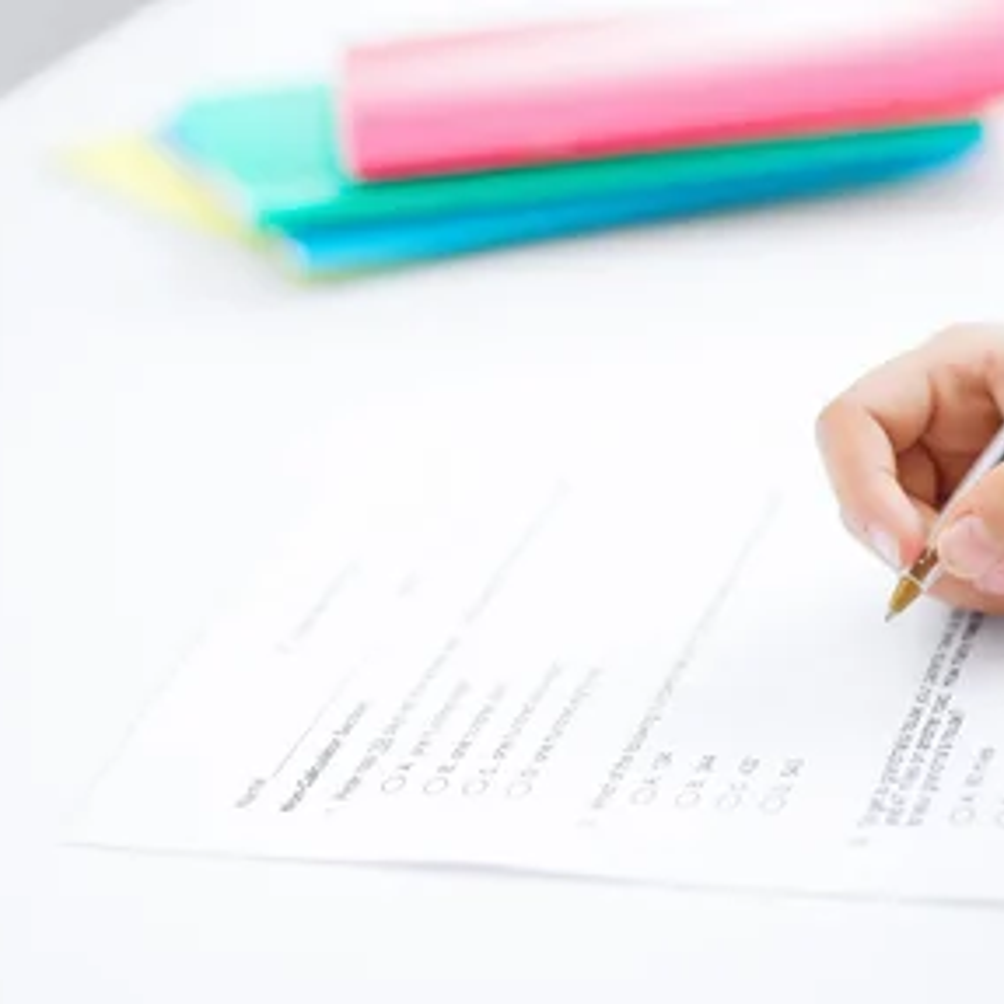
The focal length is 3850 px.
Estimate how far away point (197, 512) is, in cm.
73.8
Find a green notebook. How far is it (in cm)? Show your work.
Pixel: (320, 194)
Opposite edges: (187, 159), (977, 131)
Apparent size = √((977 − 187)² + (159 − 131)²) = 790 px
Real size ≈ 18.0 cm
Distance from the camera = focal length × real size ÷ apparent size = 3850 × 18.0 ÷ 790 = 87.7 cm
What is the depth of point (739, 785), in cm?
63.0
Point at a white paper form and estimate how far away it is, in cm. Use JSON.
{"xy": [918, 718], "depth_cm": 64.6}
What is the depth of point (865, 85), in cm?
87.3
